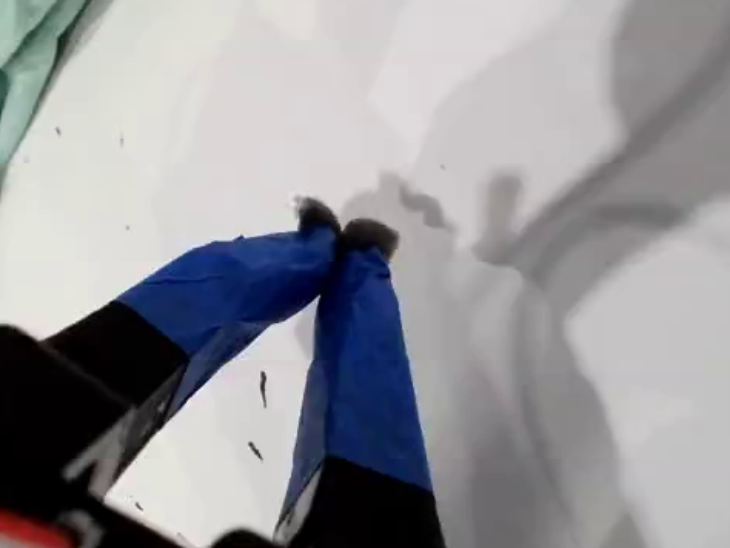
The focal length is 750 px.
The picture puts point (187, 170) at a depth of 24.0 centimeters.
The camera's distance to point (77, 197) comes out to 27.0 centimeters.
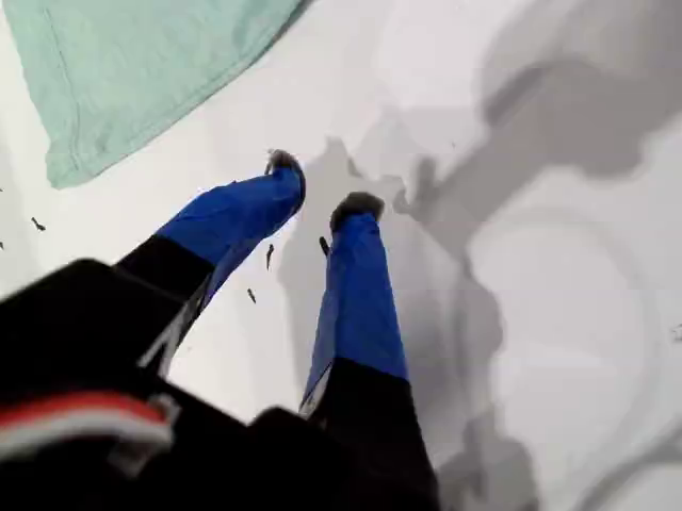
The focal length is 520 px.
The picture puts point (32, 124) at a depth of 27.5 centimeters.
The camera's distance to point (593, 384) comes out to 17.2 centimeters.
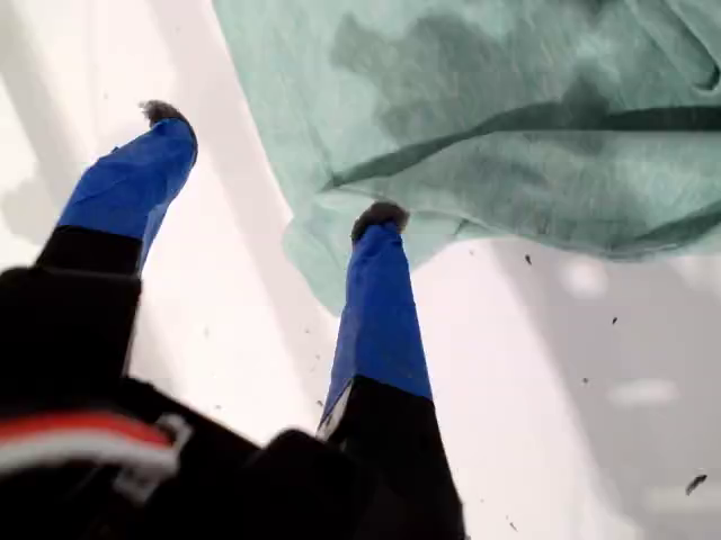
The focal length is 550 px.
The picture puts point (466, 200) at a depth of 20.7 centimeters.
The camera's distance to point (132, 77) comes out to 32.1 centimeters.
